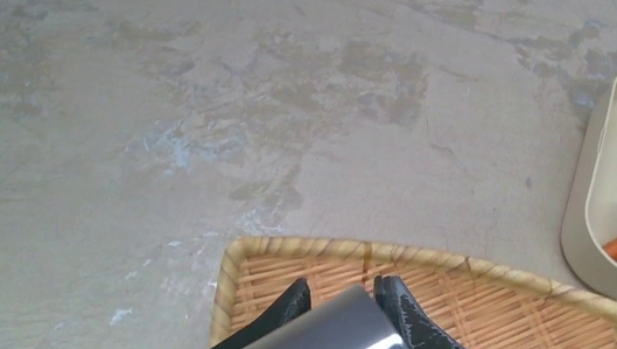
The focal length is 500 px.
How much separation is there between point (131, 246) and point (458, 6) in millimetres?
343

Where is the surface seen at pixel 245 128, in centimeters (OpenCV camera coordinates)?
(-4.4, -3.2, 37.3)

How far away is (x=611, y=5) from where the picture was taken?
46.8cm

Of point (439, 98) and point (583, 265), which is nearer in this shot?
point (583, 265)

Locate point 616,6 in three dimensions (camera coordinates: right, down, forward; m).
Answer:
(0.306, -0.168, 0.468)

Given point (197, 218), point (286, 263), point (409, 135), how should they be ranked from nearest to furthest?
point (286, 263) → point (197, 218) → point (409, 135)

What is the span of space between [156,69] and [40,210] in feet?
0.431

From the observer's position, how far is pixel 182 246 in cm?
32.4

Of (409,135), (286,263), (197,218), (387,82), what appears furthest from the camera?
(387,82)

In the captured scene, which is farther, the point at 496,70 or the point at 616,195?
the point at 496,70

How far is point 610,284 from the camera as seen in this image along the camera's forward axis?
0.952 ft

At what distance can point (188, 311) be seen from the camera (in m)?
0.303

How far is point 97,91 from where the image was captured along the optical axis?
0.386 metres

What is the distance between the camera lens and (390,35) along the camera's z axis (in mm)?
430

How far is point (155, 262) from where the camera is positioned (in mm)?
319

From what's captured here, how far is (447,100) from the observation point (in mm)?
395

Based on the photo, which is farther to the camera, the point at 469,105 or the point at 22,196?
the point at 469,105

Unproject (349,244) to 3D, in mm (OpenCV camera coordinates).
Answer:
(24, 41, 290)

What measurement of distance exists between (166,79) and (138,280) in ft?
0.514

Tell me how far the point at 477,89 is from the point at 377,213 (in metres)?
0.147

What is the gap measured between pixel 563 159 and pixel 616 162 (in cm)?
4.1

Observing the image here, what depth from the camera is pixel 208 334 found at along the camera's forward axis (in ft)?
0.971

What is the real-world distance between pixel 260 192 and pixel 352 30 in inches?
6.80
